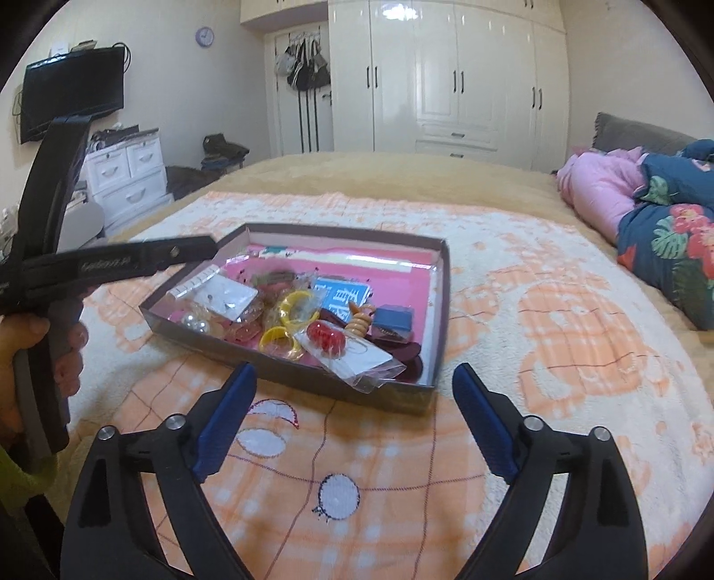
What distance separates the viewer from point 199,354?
0.739 ft

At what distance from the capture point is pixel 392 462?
14.9 centimetres

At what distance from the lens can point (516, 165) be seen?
208.7 centimetres

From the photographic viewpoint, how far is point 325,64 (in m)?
2.242

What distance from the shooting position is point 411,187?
712 millimetres

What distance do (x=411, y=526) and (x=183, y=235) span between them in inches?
22.88

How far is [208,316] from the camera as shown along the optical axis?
22.4 centimetres

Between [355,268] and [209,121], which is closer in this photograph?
[355,268]

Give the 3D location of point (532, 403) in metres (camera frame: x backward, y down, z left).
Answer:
(-0.167, 0.086, -0.138)

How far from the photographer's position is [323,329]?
0.599 ft

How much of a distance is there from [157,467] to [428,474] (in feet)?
0.490

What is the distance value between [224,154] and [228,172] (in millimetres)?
174

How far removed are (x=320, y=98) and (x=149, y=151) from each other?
2172 mm

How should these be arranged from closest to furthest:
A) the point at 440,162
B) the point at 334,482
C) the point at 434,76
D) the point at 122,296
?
the point at 334,482, the point at 122,296, the point at 440,162, the point at 434,76

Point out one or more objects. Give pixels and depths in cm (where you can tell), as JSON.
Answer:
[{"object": "bed", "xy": [357, 174], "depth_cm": 85.6}, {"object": "orange-and-white patterned towel", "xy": [536, 286], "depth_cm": 29.6}, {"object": "orange-and-white patterned blanket", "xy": [558, 312], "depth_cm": 25.4}, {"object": "shallow brown cardboard tray", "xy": [440, 312]}]

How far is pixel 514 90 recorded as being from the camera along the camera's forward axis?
166.8 cm

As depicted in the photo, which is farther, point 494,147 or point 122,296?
point 494,147

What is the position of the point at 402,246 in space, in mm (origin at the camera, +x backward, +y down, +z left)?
(-349, -61, -63)
